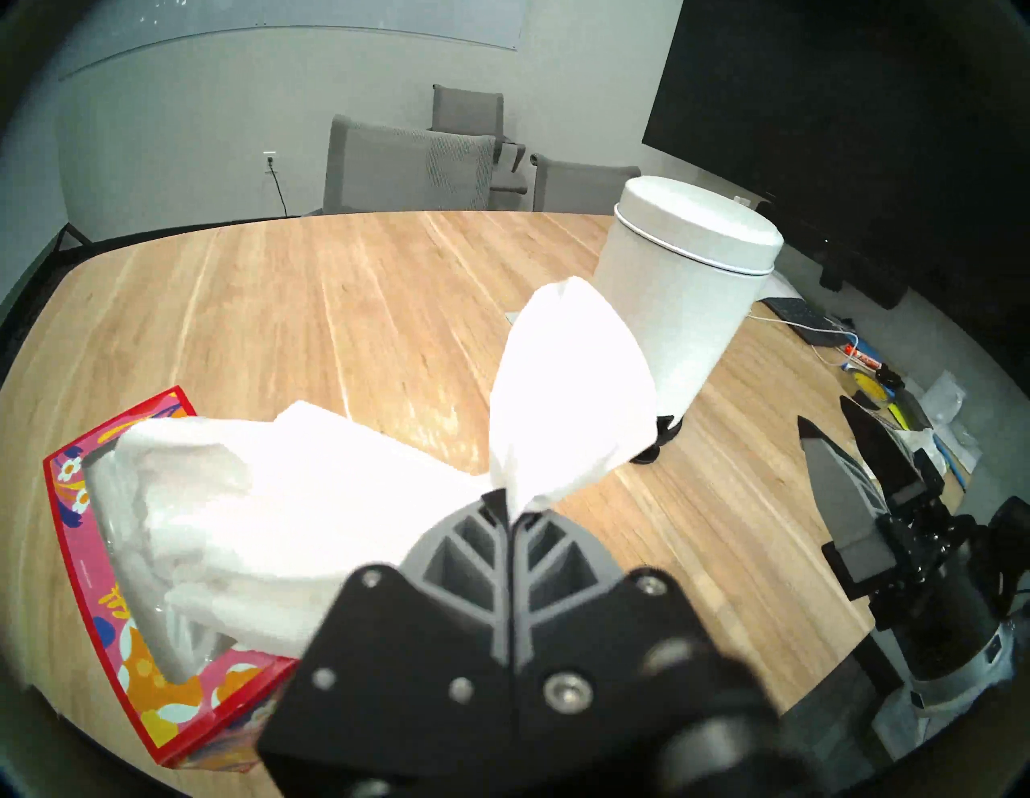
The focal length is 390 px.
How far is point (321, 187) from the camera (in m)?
2.270
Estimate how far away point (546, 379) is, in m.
0.123
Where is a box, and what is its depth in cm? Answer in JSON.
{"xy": [205, 724], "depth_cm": 12.8}
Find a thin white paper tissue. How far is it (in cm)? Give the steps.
Position in the image: (573, 403)
Edges: (489, 427), (638, 346)
Apparent size = √((638 - 489)² + (427 - 346)²) = 170 px
Real size ≈ 5.5 cm
Depth = focal length · real size / apparent size = 390 · 5.5 / 170 = 12.6 cm
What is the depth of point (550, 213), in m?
1.125
